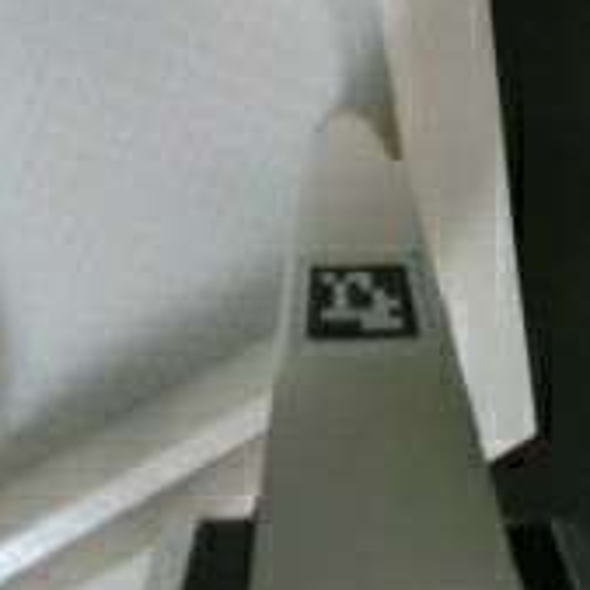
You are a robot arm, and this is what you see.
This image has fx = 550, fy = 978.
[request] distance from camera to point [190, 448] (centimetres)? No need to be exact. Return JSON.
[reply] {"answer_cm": 19}
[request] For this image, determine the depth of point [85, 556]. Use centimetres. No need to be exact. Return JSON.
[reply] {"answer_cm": 20}
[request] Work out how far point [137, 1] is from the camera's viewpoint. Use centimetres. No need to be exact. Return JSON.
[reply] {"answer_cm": 18}
